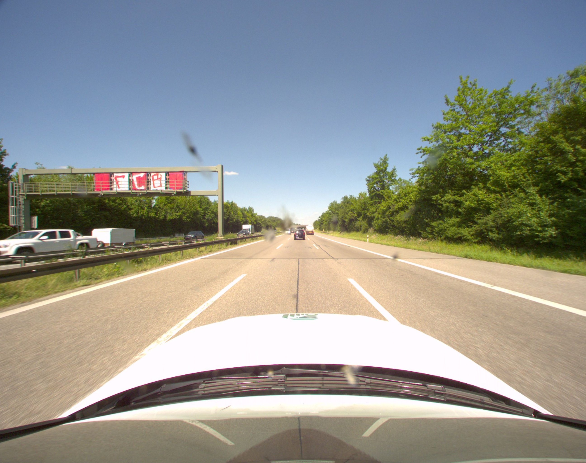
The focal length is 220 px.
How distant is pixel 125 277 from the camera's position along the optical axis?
23.3ft

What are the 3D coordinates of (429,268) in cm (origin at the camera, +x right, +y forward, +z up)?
(506, 836, -145)

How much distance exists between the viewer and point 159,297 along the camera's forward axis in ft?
16.4

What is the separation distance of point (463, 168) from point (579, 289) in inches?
723

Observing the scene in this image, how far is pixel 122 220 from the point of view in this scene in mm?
36344

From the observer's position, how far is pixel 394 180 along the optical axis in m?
42.3

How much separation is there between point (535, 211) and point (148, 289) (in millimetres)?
19199

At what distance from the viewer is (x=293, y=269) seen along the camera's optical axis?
8.27 metres

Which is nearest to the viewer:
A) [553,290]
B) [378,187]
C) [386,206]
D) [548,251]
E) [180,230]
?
[553,290]

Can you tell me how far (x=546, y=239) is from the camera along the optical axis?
453 inches

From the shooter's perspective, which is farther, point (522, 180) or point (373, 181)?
point (373, 181)

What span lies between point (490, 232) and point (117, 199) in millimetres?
46520

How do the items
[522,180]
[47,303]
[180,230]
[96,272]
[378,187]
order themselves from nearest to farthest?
1. [47,303]
2. [96,272]
3. [522,180]
4. [378,187]
5. [180,230]

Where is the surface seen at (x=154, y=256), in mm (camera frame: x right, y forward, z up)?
(-7051, 10833, -1270)

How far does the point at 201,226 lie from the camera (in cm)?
6584

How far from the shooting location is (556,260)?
1064cm

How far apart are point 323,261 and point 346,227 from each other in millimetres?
58076

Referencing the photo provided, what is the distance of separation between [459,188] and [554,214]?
9583 mm

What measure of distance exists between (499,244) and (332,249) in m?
11.2

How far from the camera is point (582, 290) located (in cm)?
529

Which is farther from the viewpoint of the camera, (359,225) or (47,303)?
(359,225)

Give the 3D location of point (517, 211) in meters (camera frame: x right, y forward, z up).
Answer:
(13.45, 13.38, 1.13)

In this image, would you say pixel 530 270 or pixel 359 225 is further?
pixel 359 225
